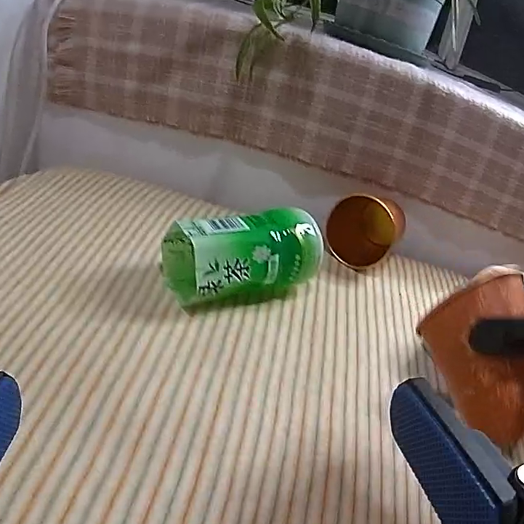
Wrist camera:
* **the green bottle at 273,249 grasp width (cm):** 5.7
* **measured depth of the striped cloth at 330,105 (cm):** 42.0
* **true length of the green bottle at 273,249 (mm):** 127
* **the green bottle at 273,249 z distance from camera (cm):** 32.9
